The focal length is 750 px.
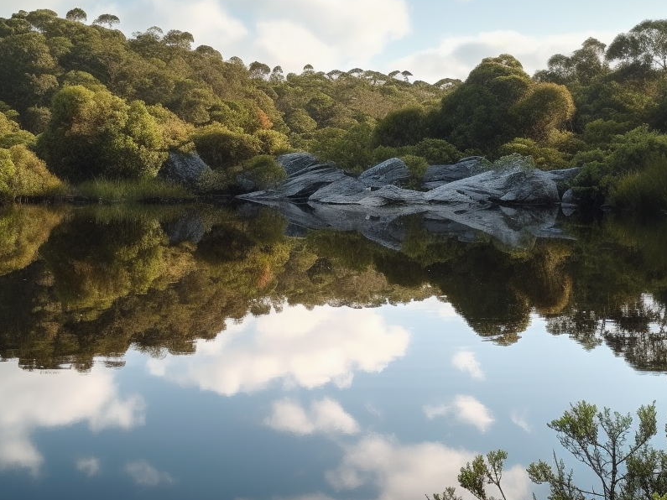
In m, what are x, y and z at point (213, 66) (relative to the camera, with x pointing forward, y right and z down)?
(57.89, -9.25, -14.12)

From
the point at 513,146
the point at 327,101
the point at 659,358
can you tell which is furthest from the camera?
the point at 327,101

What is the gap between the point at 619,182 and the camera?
82.9 ft

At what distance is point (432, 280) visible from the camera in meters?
10.6

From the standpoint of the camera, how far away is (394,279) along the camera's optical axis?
35.1 ft

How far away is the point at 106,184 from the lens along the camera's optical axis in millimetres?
32508

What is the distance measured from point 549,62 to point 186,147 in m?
24.4

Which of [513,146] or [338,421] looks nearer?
[338,421]

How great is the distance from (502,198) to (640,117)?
10192 millimetres

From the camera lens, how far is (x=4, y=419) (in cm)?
457

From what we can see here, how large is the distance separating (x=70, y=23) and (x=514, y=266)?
56209mm

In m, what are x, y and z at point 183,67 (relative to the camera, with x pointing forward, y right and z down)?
(55.96, -11.20, -13.59)

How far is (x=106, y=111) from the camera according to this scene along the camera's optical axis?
3400cm

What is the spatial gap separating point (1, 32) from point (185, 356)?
5514 centimetres

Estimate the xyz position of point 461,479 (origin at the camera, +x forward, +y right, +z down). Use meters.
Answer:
(2.65, 0.46, 0.82)

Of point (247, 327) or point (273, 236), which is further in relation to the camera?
point (273, 236)

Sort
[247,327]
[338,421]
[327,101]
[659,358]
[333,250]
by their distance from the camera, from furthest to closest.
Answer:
[327,101] → [333,250] → [247,327] → [659,358] → [338,421]

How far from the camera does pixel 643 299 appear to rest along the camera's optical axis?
8.72 metres

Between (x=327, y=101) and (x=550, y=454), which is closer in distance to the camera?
(x=550, y=454)

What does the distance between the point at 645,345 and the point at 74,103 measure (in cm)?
3159

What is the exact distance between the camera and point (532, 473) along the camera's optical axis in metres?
2.72

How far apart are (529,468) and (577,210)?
26.2m

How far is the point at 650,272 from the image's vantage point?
10690 millimetres
